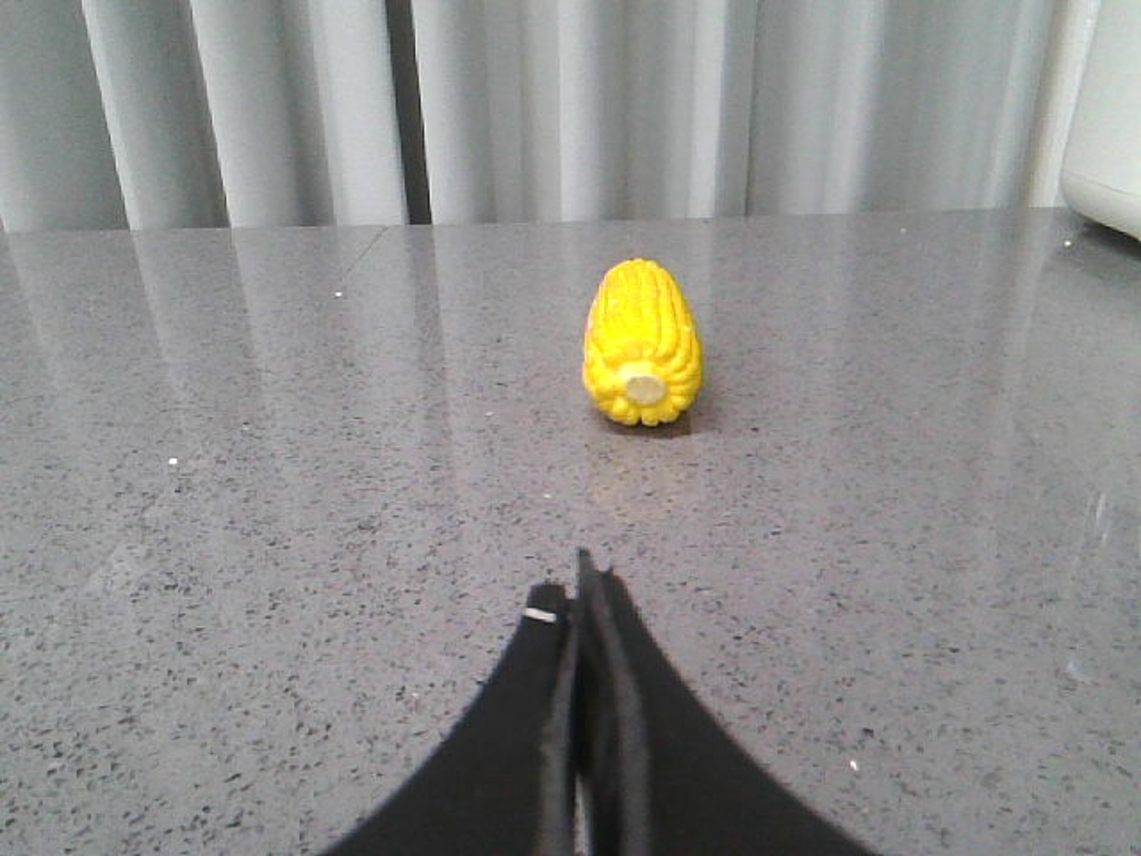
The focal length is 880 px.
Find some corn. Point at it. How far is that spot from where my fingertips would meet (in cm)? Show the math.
Where the fingertips would meet: at (587, 648), depth ≈ 11.7 cm
Corn: at (642, 345), depth ≈ 36.0 cm
Forward = object depth - fingertip depth = 36.0 - 11.7 = 24.3 cm
Right of the fingertips ≈ 2.9 cm
Down from the fingertips ≈ -5.7 cm
Total distance = sqrt(forward^2 + right^2 + down^2) = sqrt(24.3^2 + 2.9^2 + (-5.7)^2) = 25.1 cm
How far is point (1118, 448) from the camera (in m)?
0.351
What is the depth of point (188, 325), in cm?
51.7
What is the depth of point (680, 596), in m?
0.272
